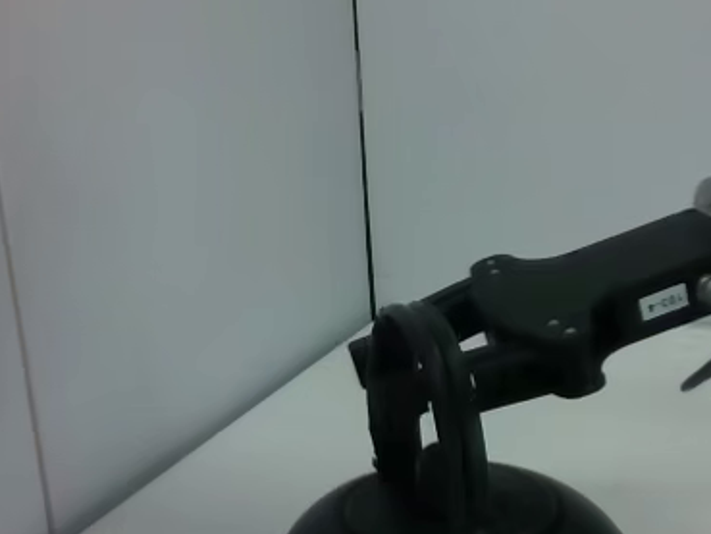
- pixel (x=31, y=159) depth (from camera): 0.57 meters
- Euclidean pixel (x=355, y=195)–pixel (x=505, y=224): 0.12 meters
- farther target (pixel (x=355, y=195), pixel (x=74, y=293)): pixel (x=355, y=195)
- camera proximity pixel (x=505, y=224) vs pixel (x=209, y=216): pixel (x=209, y=216)
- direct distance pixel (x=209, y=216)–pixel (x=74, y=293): 0.14 meters
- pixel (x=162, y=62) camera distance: 0.66 meters
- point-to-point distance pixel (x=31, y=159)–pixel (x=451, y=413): 0.29 meters
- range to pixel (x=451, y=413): 0.36 meters
